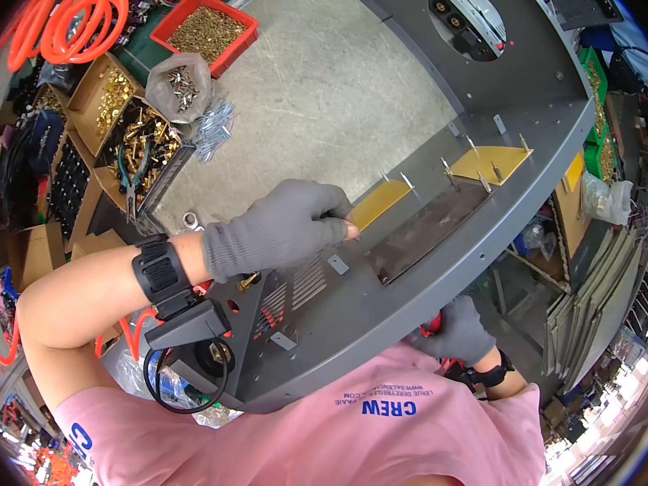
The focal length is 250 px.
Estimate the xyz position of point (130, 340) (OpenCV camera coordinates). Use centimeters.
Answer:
(-21.3, 10.9, 19.7)

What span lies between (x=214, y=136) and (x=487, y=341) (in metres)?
0.55

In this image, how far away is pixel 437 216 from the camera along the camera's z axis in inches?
8.38

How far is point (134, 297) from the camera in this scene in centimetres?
13.1

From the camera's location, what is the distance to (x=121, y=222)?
0.42m

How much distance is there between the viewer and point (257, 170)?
0.42 m

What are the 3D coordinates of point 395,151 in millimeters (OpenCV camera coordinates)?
(134, -171, 433)

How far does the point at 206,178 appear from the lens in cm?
41.9

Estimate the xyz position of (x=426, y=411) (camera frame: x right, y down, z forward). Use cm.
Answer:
(10.3, 17.0, 19.2)

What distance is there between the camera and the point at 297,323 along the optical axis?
9.85 inches

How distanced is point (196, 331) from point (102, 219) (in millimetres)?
515

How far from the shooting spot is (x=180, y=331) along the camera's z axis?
0.15 metres

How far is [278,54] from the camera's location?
1.164 feet

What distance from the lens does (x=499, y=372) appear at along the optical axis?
0.821ft
